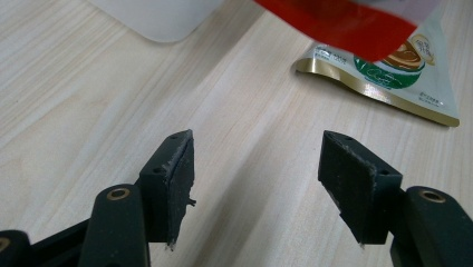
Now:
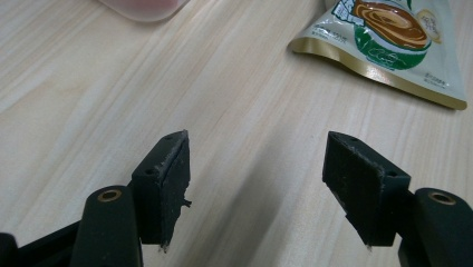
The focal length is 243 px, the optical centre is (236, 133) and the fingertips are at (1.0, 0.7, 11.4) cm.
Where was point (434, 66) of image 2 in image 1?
[428, 85]
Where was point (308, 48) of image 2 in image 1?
[311, 68]
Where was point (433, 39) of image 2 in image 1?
[427, 61]
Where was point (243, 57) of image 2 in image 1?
[251, 75]
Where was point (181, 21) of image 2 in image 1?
[195, 42]
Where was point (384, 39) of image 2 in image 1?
[380, 60]
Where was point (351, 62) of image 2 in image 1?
[351, 81]
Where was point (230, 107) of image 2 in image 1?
[239, 120]
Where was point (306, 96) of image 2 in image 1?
[309, 111]
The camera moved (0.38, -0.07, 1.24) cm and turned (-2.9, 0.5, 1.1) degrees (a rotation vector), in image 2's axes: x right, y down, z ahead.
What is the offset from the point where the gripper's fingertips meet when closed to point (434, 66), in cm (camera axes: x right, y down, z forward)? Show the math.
In image 1: (428, 85)
Lens distortion: small
With the camera's turn undone = (428, 85) rotated by (2.9, -0.5, -1.1) degrees = (426, 69)
Parallax in x = 426 − 434 = -8 px, too small to triangulate
Depth by eye ≈ 16.7 cm
Right of the camera ≈ 13.8 cm
Down from the camera ≈ -4.7 cm
From the fingertips = (right, down, depth) − fingertips = (13.8, -4.7, 16.7) − (1.0, 0.7, 11.4) = (12.8, -5.4, 5.3) cm
Between the fingers? no
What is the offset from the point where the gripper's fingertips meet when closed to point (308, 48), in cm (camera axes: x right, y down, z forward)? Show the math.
In image 1: (311, 68)
Lens distortion: small
With the camera's turn undone = (311, 68) rotated by (2.9, -0.5, -1.1) degrees = (308, 53)
Parallax in y = 53 − 48 = 5 px, too small to triangulate
Depth by eye ≈ 15.2 cm
Right of the camera = (x − centre x) × depth ÷ focal length = (308 − 236) × 15.2 ÷ 243 = 4.5 cm
Down from the camera = (y − centre y) × depth ÷ focal length = (48 − 133) × 15.2 ÷ 243 = -5.3 cm
From the fingertips = (right, down, depth) − fingertips = (4.5, -5.3, 15.2) − (1.0, 0.7, 11.4) = (3.5, -6.0, 3.8) cm
Between the fingers? no
